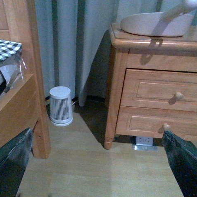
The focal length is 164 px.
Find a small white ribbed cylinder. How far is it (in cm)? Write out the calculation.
Pixel: (61, 106)
Edges: (61, 86), (61, 126)
Span in pixels = 126 − 86 = 40 px
Physical span ≈ 21.9 cm
Distance from the camera = focal length × physical span ÷ span in pixels = 164 × 21.9 ÷ 40 = 89.8 cm
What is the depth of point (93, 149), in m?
0.762
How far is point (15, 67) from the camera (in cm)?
42.0
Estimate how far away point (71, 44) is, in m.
0.813
